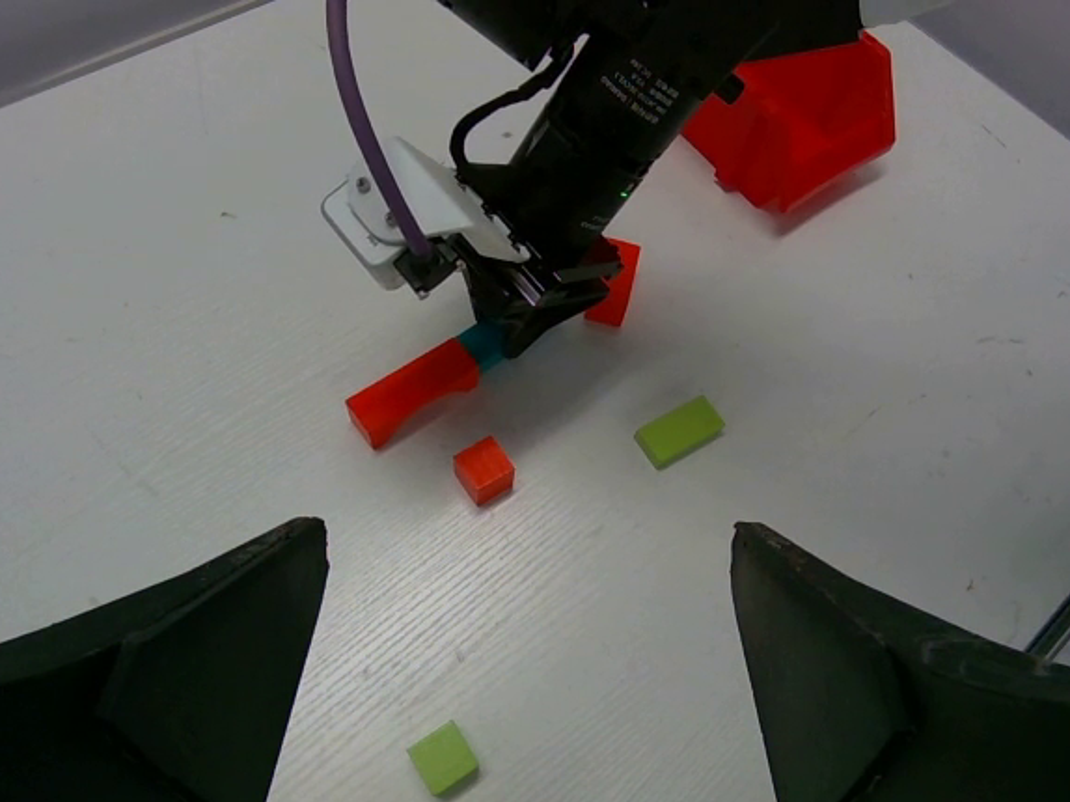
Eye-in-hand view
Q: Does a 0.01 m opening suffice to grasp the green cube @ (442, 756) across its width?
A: No
